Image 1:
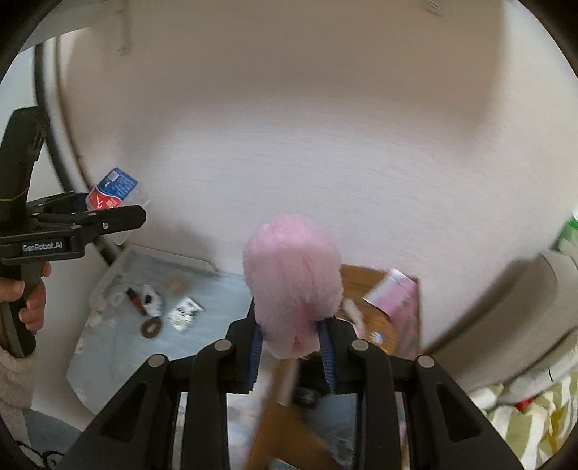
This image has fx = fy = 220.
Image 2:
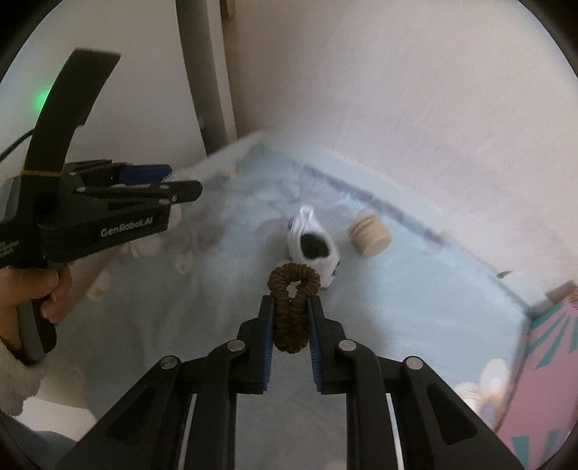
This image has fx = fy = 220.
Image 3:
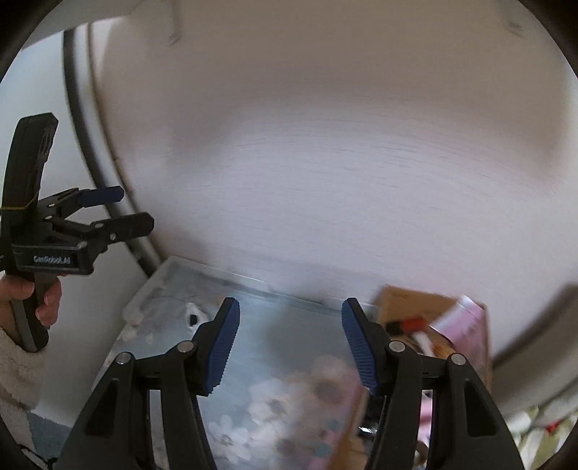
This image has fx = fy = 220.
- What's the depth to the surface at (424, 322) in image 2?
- 14.2 cm
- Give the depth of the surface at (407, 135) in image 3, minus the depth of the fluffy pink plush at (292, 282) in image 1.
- 6.8 cm
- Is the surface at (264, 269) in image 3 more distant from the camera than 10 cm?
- yes
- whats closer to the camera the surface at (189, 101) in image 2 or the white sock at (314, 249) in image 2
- the white sock at (314, 249) in image 2
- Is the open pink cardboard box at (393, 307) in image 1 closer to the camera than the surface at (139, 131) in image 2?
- no
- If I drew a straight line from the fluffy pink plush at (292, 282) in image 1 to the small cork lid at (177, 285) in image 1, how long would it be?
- 36.2 cm
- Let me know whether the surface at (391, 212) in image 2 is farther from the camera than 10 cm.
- yes
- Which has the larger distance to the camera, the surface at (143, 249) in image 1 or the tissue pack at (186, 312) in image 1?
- the surface at (143, 249) in image 1
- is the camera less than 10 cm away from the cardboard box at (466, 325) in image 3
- no
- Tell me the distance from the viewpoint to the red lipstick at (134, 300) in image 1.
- 35.9 cm
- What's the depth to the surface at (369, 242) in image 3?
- 24.9 cm
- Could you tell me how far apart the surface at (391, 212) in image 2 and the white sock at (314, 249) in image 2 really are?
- 10.3 cm
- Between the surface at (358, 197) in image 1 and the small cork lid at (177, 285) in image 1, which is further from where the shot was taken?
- the small cork lid at (177, 285) in image 1
